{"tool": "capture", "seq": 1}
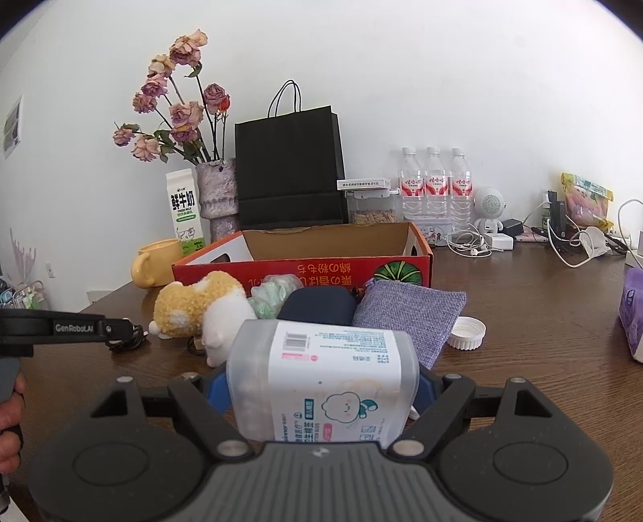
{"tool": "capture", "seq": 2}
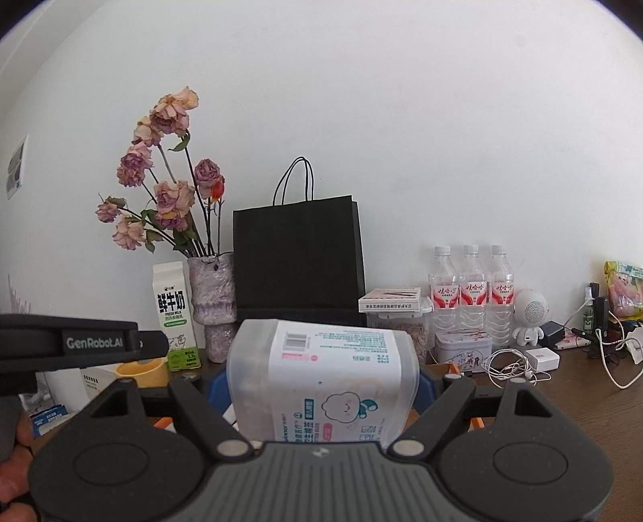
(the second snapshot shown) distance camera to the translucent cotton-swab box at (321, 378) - 10.9 cm
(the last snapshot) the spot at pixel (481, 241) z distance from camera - 56.8 cm
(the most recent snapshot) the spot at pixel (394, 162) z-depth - 58.6 cm
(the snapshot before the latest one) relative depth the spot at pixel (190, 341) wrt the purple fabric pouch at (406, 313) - 9.0 cm
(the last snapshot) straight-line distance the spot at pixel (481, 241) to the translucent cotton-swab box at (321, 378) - 58.9 cm
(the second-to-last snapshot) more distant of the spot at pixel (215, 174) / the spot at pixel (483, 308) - the spot at pixel (215, 174)
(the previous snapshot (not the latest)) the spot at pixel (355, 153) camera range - 70.4 cm
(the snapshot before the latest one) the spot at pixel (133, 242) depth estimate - 93.9 cm
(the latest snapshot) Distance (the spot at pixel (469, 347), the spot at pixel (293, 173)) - 51.0 cm
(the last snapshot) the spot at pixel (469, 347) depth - 48.2 cm
